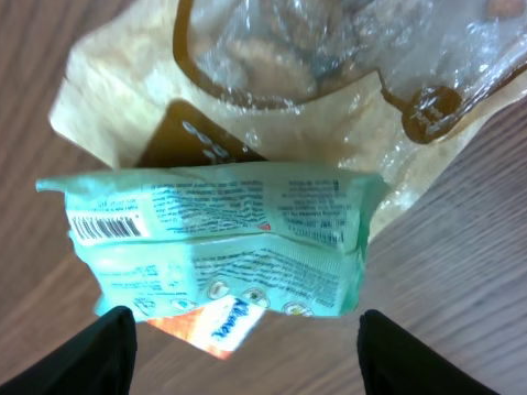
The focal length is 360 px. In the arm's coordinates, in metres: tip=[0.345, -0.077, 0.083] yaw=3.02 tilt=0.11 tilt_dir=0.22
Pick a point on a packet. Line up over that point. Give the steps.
Packet: at (195, 234)
Going straight down, the gripper lands at: (259, 255)
Gap right in the picture ≈ -0.022 m
Gap up in the picture ≈ 0.006 m
Picture right, in the arm's axes = (cos(yaw), sin(yaw)) = (cos(3.02), sin(3.02)) = (-0.993, 0.121)
Picture up, in the arm's axes = (-sin(yaw), cos(yaw)) = (-0.121, -0.993)
Move = gap right × picture right + gap up × picture up = -0.022 × (-0.993, 0.121) + 0.006 × (-0.121, -0.993) = (0.021, -0.009) m
Goal = tip + move = (0.345, -0.077) + (0.021, -0.009) = (0.366, -0.086) m
Distance to move = √(0.021² + (-0.009)²) = 0.023 m
Lined up to begin with (within 0.02 m)? 0.023 ≥ 0.02, so no
